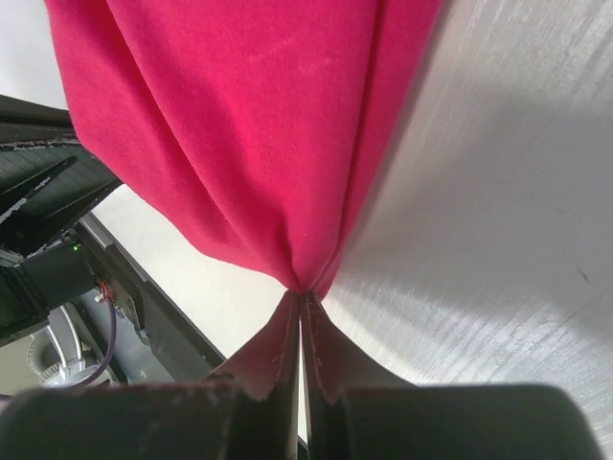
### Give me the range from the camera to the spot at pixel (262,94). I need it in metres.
0.12 metres.

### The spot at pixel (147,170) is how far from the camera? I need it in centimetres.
17 centimetres.

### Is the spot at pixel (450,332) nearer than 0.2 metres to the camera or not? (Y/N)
Y.

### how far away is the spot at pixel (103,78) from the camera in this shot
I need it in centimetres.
15 centimetres.

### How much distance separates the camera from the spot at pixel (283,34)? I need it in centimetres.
11 centimetres.

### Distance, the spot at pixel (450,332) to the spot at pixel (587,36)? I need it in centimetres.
9 centimetres.

